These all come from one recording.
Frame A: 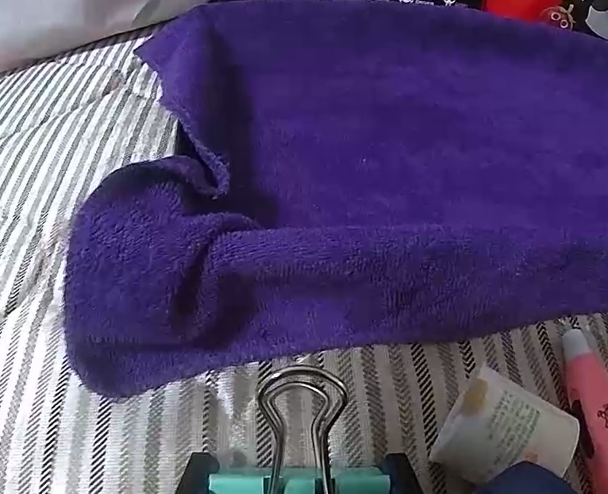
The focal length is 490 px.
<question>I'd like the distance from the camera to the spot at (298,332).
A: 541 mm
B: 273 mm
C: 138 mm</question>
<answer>C</answer>
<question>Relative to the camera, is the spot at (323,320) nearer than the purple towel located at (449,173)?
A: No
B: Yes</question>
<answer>B</answer>
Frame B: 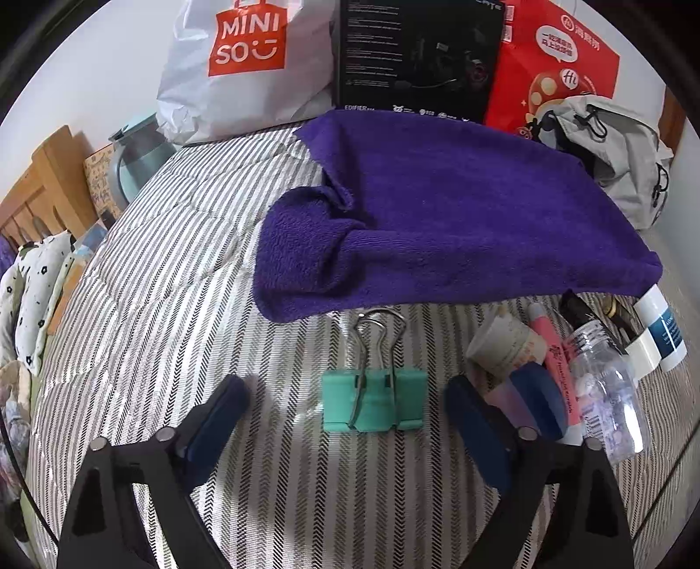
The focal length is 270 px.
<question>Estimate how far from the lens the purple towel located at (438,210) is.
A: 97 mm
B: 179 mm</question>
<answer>B</answer>
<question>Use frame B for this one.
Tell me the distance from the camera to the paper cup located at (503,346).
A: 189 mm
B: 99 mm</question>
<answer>B</answer>
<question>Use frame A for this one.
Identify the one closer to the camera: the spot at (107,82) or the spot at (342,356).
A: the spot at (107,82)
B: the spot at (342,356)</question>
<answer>B</answer>
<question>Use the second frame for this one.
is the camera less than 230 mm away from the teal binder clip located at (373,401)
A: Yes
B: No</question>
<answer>A</answer>
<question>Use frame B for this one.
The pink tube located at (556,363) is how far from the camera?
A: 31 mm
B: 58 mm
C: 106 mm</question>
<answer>C</answer>
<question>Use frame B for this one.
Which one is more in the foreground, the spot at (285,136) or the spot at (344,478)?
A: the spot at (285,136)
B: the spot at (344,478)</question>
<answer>B</answer>
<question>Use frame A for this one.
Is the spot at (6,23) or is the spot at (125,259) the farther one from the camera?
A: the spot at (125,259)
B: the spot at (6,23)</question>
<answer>B</answer>
